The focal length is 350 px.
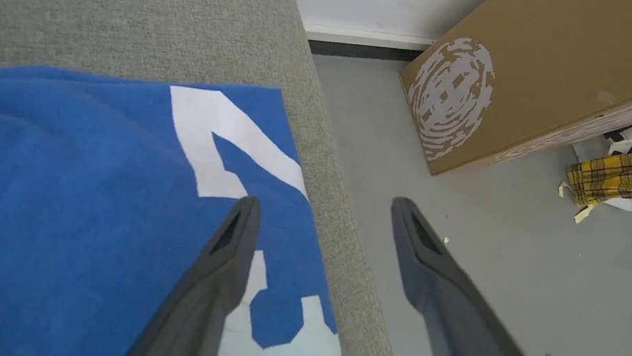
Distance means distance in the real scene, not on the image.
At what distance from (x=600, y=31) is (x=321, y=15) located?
1.315 feet

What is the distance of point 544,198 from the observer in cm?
83.2

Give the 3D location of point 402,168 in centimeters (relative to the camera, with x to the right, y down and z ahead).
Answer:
(17.0, -2.0, 67.5)

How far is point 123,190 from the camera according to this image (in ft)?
0.444

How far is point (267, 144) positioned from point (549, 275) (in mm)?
857

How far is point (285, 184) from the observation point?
168 mm

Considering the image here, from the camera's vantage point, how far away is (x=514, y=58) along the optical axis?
0.518m

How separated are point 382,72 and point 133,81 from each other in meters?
0.633

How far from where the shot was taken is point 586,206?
2.932 ft

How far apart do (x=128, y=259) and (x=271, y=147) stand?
7.7cm

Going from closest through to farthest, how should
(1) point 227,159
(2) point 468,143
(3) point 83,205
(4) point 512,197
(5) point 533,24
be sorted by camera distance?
(3) point 83,205 < (1) point 227,159 < (5) point 533,24 < (2) point 468,143 < (4) point 512,197

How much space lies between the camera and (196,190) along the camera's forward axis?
0.483 ft

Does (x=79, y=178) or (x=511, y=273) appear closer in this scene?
(x=79, y=178)

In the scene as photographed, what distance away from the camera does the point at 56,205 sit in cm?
12.6

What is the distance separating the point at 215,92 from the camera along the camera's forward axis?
16.6cm

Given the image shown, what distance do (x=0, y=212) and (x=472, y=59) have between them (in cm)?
63.5

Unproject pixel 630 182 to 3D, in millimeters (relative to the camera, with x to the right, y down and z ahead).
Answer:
(729, 13, 759)

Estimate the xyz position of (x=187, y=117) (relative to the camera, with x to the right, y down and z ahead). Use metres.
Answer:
(-0.058, -0.027, 0.157)

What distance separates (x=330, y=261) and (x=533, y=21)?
0.514 m

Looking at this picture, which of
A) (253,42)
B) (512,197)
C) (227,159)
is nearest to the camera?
(227,159)

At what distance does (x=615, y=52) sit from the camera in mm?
408

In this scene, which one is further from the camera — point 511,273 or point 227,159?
point 511,273

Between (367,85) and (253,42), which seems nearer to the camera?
(253,42)
